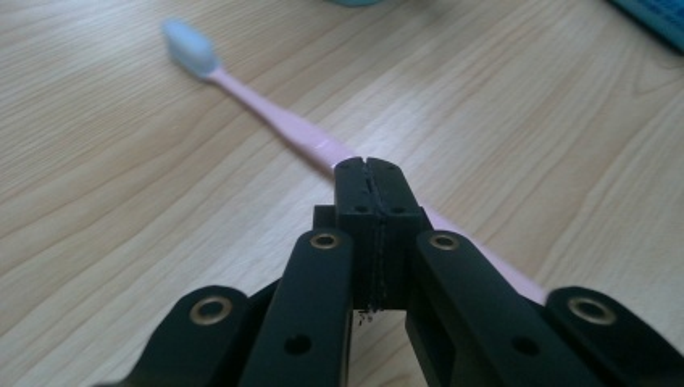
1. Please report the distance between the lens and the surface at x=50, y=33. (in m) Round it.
Maybe 0.16 m.
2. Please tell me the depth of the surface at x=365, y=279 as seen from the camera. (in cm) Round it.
Somewhere near 8 cm.
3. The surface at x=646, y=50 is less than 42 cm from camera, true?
Yes
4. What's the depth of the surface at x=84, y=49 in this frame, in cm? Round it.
Around 16 cm.
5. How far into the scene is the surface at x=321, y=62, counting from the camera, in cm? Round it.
17 cm from the camera.
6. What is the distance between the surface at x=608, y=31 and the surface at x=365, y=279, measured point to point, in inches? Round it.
Just about 9 in.
